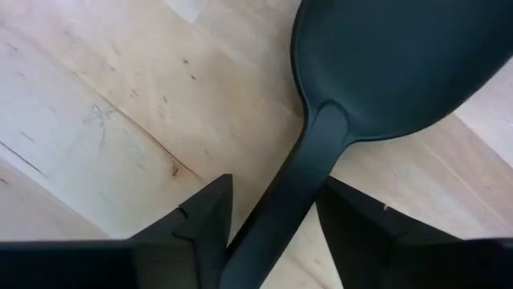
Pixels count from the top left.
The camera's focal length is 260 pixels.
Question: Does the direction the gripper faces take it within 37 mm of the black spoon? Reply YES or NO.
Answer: NO.

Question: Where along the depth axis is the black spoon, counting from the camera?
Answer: 94 mm.

